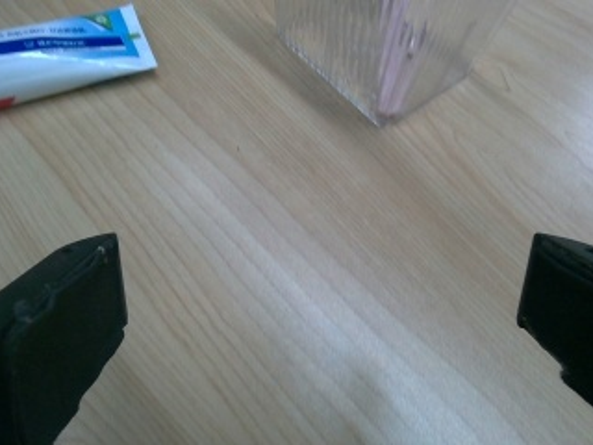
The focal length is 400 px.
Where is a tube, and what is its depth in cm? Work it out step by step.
Pixel: (12, 60)
Edge pixels: (8, 31), (25, 101)
Size in the image = √((25 − 8)² + (101 − 31)²) = 72 px
Physical size ≈ 3.8 cm
Depth = focal length × physical size / size in the image = 400 × 3.8 / 72 = 21.1 cm
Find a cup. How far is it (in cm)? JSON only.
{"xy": [393, 47], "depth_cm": 18.0}
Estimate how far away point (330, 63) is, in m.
0.223
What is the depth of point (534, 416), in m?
0.160
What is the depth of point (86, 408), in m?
0.160
